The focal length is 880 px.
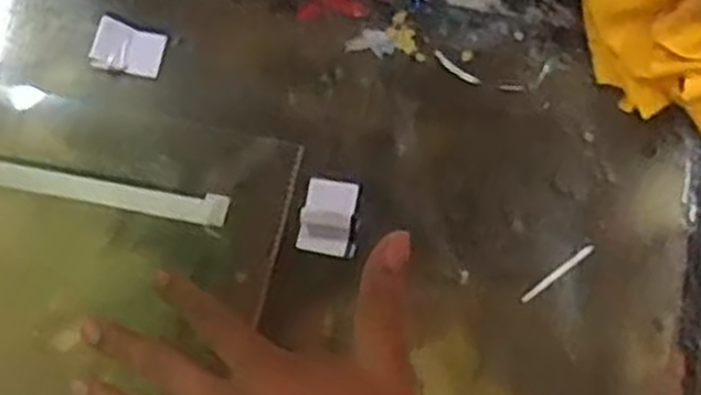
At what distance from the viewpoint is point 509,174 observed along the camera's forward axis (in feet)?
1.558

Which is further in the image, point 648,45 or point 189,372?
point 648,45

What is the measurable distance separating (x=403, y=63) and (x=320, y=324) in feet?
0.687

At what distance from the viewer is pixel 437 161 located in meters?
0.479

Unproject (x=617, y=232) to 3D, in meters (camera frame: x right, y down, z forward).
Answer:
(0.141, 0.018, 0.465)

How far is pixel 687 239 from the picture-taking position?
459 millimetres

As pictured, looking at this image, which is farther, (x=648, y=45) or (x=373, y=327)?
(x=648, y=45)

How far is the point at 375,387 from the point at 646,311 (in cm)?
20.5

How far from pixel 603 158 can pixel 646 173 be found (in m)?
0.024

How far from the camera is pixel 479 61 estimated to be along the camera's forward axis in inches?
19.55

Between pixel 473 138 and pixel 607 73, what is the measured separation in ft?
0.270

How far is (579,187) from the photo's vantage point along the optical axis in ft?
1.546

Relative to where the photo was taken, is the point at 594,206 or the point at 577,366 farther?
the point at 577,366

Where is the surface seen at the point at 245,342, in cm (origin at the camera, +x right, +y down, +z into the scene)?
(-5.0, 6.9, 41.9)

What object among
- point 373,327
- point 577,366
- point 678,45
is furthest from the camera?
point 577,366

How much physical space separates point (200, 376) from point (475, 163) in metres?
0.184

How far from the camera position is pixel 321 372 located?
406mm

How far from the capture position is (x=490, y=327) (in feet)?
1.848

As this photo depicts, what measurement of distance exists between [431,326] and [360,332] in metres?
0.169

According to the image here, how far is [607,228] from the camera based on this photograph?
46.6 cm

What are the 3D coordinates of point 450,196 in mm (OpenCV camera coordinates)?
(54, 0, 476)

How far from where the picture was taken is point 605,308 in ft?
1.735

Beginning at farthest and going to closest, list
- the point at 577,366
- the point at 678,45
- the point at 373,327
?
the point at 577,366 > the point at 678,45 > the point at 373,327
